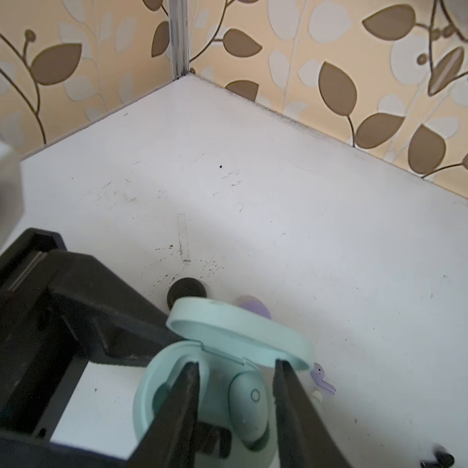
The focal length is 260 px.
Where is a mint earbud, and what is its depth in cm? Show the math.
Pixel: (249, 401)
Endpoints: (229, 410), (267, 407)
Span in pixels = sqrt((267 - 229)^2 + (410 - 407)^2) = 38 px
Real span ≈ 1.5 cm
Distance = focal length * real span / span in pixels = 260 * 1.5 / 38 = 10.3 cm
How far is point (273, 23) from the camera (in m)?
0.572
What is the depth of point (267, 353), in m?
0.100
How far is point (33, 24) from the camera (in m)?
0.439
